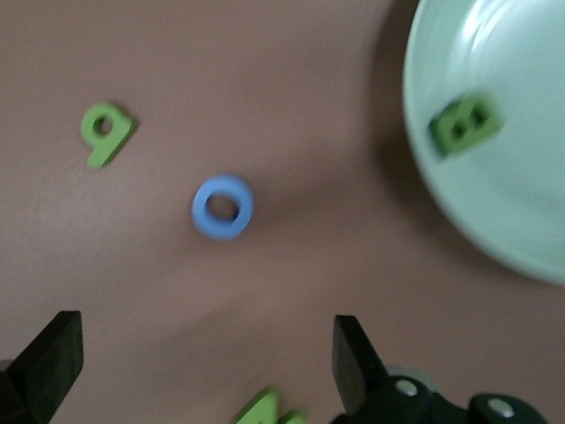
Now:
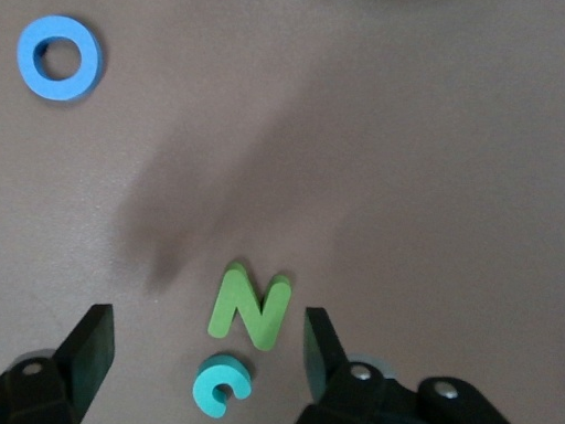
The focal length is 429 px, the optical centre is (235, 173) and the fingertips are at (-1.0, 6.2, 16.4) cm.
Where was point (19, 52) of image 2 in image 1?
[197, 195]
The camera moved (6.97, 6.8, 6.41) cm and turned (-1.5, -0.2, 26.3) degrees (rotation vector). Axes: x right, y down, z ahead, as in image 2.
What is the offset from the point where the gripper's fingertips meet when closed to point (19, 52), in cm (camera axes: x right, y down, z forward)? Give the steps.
Same point in image 1: (197, 195)
Lens distortion: small
With the camera's turn undone = (197, 195) rotated by (1.5, 0.2, -26.3) degrees = (210, 198)
Disparity in x = 210 − 19 = 191 px
Pixels from centre = 210 − 235 = -25 px
Depth = (focal length × move right − pixels from centre × move ahead) ÷ disparity = (429 × 6.97 − (-25) × 6.41) ÷ 191 = (2990.13 − (-160.25)) ÷ 191 = 3150.38 ÷ 191 = 16.5 cm
Right of the camera = (x − centre x) × depth ÷ focal length = (19 − 235) × 16.5 ÷ 429 = -8.3 cm
Down from the camera = (y − centre y) × depth ÷ focal length = (52 − 173) × 16.5 ÷ 429 = -4.7 cm
Offset = (right, down, depth) − fingertips = (-8.3, -4.7, 16.5) − (-1.0, 6.2, 16.4) = (-7.3, -10.9, 0.1) cm
If I closed now, would that point be between the fingertips? no
